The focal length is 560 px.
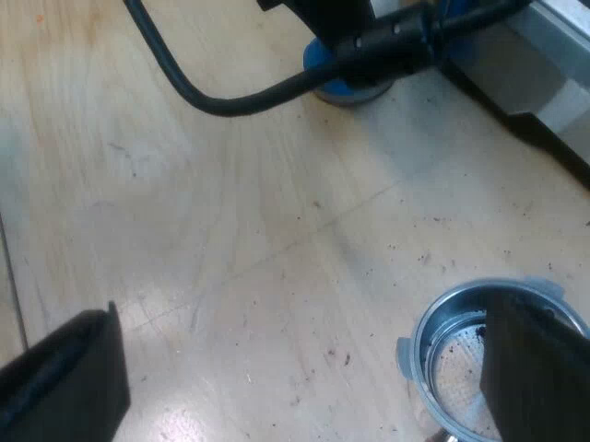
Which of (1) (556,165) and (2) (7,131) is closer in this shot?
(1) (556,165)

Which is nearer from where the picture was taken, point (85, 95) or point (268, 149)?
point (268, 149)

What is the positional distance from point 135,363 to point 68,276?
0.198 ft

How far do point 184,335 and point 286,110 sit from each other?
0.129m

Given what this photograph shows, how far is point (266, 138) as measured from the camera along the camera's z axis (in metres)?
0.291

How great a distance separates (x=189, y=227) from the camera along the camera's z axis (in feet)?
0.889

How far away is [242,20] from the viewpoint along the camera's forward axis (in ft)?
1.122

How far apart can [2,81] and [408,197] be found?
10.50 inches

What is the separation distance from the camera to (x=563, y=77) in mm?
217

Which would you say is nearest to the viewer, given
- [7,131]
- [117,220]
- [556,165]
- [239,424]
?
[239,424]

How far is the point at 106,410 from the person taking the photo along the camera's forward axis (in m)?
0.099

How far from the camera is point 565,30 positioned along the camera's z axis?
217mm

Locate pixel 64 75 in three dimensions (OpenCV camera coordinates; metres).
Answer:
(-0.146, -0.095, 0.346)

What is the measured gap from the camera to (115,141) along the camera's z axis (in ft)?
1.014

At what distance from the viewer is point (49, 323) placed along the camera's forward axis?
0.258m

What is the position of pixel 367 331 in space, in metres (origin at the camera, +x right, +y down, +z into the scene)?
(0.026, 0.041, 0.228)

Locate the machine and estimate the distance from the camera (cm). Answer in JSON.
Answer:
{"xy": [544, 65], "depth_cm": 22.3}

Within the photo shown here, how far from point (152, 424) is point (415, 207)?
0.471ft
